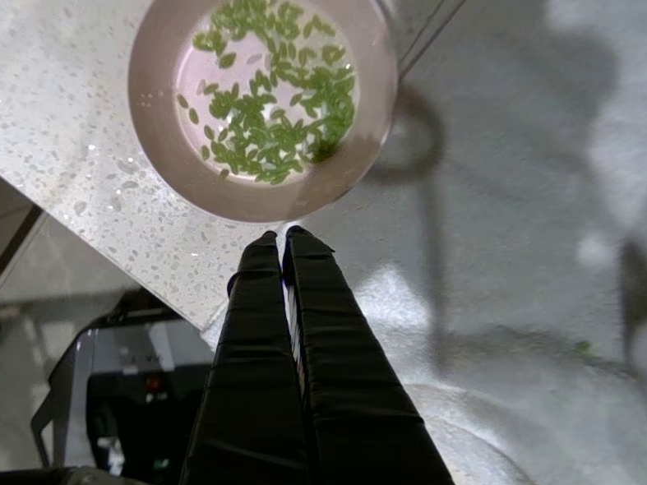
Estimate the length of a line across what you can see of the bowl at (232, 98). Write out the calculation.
Actual size ≈ 13.3 cm
Opposite edges: (129, 98), (395, 98)
Size in pixels = 395 - 129 = 266 px
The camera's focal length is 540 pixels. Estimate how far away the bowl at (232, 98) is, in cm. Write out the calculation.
Distance from the camera = focal length · actual size / size in pixels = 540 · 13.3 / 266 = 27.0 cm
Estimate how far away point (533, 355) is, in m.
0.29
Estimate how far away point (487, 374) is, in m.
0.30
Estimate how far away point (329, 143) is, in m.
0.28
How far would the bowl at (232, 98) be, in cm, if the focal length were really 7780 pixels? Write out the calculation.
Distance from the camera = focal length · actual size / size in pixels = 7780 · 13.3 / 266 = 389.0 cm
